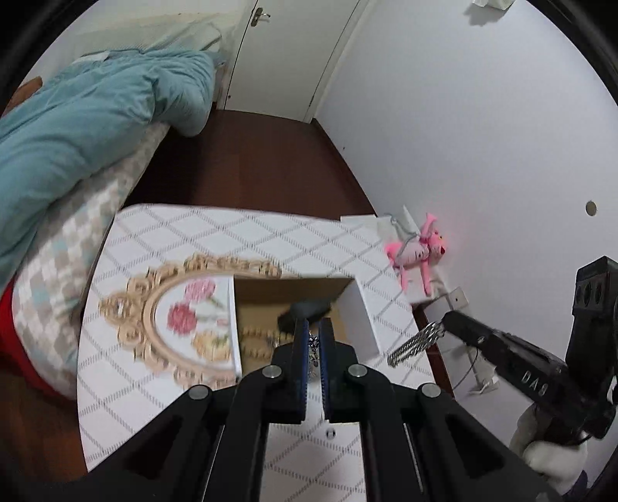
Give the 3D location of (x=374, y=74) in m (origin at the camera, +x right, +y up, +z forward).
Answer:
(0.422, 1.263, 1.177)

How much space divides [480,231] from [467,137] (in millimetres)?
388

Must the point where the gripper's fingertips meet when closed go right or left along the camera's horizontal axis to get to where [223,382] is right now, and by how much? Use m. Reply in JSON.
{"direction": "left", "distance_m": 0.110}

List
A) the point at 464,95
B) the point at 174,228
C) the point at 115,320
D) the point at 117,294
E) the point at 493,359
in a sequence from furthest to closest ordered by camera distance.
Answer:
the point at 464,95 > the point at 174,228 > the point at 117,294 > the point at 115,320 > the point at 493,359

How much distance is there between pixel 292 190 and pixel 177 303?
1.117 metres

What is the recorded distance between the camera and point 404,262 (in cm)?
88.6

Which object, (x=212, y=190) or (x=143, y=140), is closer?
(x=143, y=140)

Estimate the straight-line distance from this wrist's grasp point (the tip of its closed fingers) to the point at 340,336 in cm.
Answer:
23.8

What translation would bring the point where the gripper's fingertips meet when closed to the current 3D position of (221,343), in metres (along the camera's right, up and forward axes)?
(-0.118, -0.072, 0.155)

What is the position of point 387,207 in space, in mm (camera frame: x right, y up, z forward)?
(409, 294, 1196)

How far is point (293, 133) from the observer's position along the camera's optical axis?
181.0 cm

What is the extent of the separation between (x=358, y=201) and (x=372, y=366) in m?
1.241

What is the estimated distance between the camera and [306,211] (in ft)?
4.052

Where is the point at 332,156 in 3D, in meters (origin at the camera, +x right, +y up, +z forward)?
(0.168, 0.836, 1.743)

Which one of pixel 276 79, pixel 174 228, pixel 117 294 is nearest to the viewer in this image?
pixel 117 294

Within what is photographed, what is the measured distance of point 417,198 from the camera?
99.3 centimetres

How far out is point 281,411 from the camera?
6.1cm

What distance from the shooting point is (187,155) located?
1185mm

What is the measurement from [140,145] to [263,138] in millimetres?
1283

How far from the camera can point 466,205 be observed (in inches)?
29.51

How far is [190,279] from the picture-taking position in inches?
12.64

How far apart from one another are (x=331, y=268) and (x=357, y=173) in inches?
48.00

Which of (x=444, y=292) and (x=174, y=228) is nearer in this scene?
(x=174, y=228)

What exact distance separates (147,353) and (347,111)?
1.868 meters

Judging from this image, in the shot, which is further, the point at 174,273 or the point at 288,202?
the point at 288,202

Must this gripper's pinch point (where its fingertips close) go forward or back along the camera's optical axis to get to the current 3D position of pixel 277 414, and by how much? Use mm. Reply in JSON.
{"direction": "back", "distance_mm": 70}

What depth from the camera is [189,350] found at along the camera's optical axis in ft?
0.862
